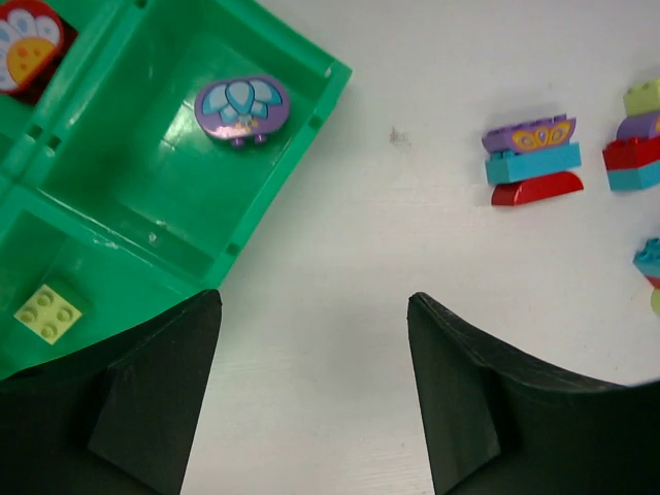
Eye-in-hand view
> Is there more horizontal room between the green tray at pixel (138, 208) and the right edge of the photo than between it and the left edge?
yes
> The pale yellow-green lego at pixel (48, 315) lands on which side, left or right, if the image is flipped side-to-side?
right
